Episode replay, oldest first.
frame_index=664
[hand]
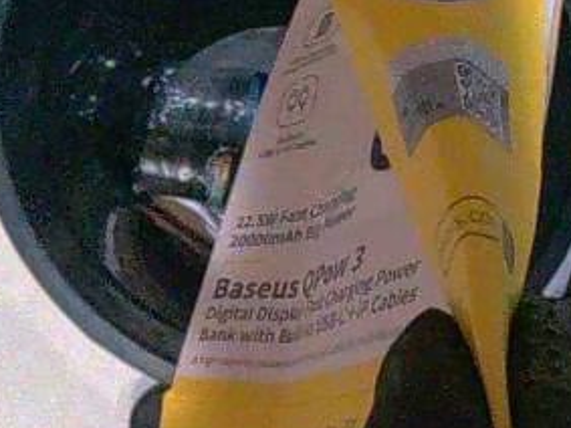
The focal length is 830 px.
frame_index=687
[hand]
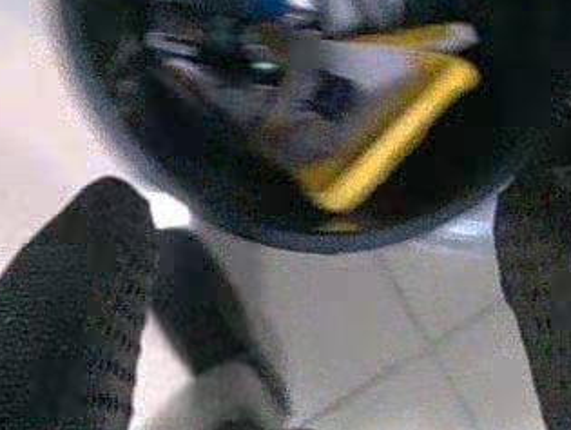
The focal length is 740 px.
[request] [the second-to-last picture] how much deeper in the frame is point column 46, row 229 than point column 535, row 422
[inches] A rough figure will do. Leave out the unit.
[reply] 11
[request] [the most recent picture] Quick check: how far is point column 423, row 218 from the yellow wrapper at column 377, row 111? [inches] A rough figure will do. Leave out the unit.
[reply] 4
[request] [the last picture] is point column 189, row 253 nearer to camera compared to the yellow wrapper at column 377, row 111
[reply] nope
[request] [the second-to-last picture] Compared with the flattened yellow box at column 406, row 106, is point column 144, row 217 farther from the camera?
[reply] yep
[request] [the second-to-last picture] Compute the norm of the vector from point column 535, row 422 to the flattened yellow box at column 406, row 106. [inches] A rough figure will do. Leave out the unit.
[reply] 2
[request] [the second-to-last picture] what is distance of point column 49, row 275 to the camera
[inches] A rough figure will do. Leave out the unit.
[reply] 13
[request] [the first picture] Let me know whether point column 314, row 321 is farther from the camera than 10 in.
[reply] nope
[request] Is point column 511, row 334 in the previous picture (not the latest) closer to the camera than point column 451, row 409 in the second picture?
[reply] yep
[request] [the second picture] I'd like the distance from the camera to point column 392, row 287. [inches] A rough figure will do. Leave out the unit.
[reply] 23
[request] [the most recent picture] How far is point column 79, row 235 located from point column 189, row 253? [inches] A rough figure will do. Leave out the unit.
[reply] 19
